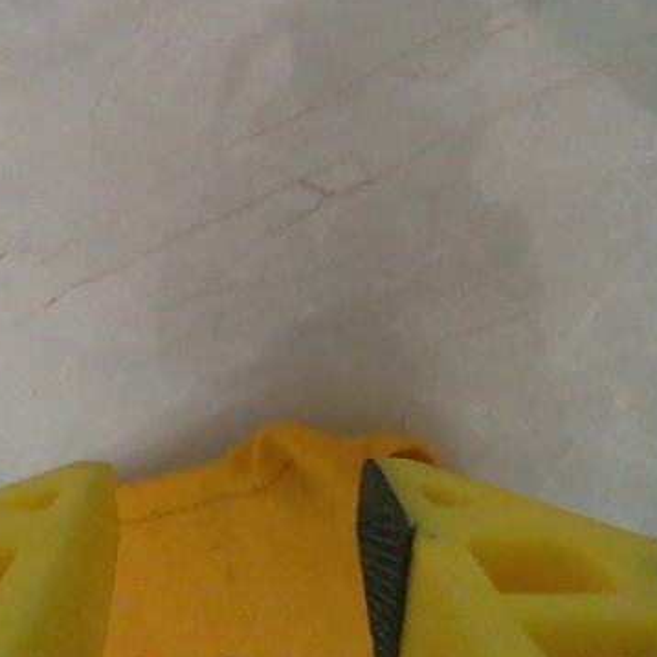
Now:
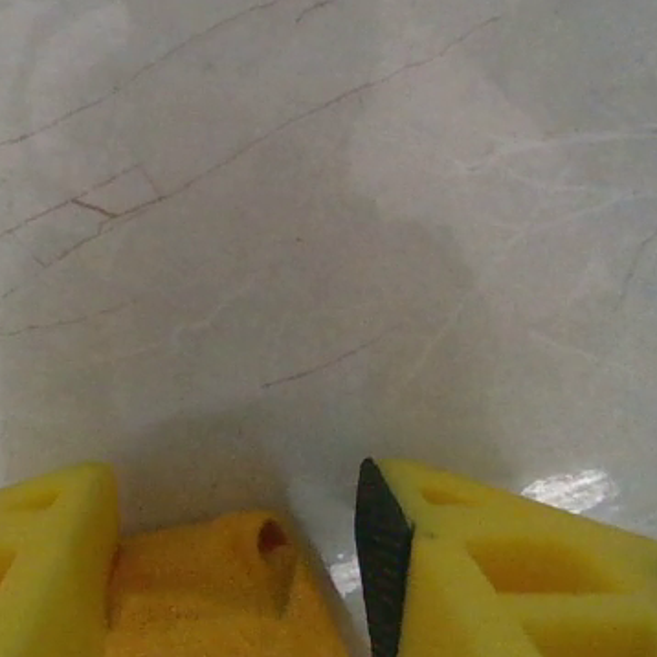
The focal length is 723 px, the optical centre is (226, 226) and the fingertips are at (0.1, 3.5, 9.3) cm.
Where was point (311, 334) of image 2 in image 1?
[476, 302]
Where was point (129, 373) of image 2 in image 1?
[335, 321]
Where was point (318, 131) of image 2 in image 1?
[499, 129]
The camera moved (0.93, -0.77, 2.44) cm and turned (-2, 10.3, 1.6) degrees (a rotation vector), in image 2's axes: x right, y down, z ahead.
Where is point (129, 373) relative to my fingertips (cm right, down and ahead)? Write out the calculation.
Same point in image 1: (335, 321)
Lens distortion: small
Corrected for the turn = (335, 321) rotated by (2, -10.3, -1.6) degrees = (206, 293)
Parallax in y = 293 - 373 = -80 px
Pixels from centre = 293 - 226 = 67 px
Depth = (focal length · move down - pixels from centre · move ahead) / parallax = (723 · (-0.77) - 67 · 2.44) / (-80) = (-556.71 - 163.48) / (-80) = -720.19 / (-80) = 9.0 cm
Right of the camera = (x - centre x) · depth / focal length = (129 - 226) · 9.0 / 723 = -1.2 cm
Down from the camera = (y - centre y) · depth / focal length = (373 - 226) · 9.0 / 723 = 1.8 cm
From the fingertips = (right, down, depth) - fingertips = (-1.2, 1.8, 9.0) - (0.1, 3.5, 9.3) = (-1.3, -1.7, -0.3) cm
Between the fingers? maybe
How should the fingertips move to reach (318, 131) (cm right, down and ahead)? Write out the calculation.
Same point in image 1: (499, 129)
Lens distortion: small
Corrected for the turn = (499, 129) rotated by (2, -10.3, -1.6) degrees = (357, 103)
Parallax in x = 357 - 318 = 39 px
Pixels from centre = 357 - 226 = 131 px
Depth = (focal length · move right - pixels from centre · move ahead) / parallax = (723 · 0.93 - 131 · 2.44) / 39 = (672.39 - 319.64) / 39 = 352.75 / 39 = 9.0 cm
Right of the camera = (x - centre x) · depth / focal length = (318 - 226) · 9.0 / 723 = 1.1 cm
Down from the camera = (y - centre y) · depth / focal length = (131 - 226) · 9.0 / 723 = -1.2 cm
From the fingertips = (right, down, depth) - fingertips = (1.1, -1.2, 9.0) - (0.1, 3.5, 9.3) = (1.0, -4.7, -0.3) cm
Between the fingers? no
